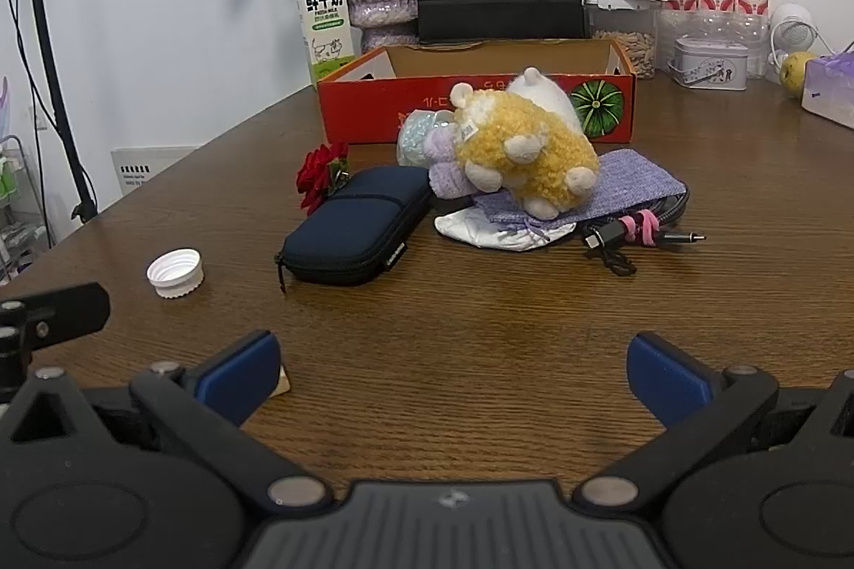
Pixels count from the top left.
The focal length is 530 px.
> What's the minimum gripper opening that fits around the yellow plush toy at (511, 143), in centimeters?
5.3 centimeters
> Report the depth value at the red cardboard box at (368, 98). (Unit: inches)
21.1 inches
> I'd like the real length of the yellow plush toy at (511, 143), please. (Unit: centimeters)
9.3 centimeters
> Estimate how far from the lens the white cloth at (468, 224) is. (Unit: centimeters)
36.1 centimeters
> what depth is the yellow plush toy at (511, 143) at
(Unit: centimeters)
29.4 centimeters
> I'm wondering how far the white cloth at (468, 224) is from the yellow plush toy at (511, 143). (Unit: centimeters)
8.5 centimeters
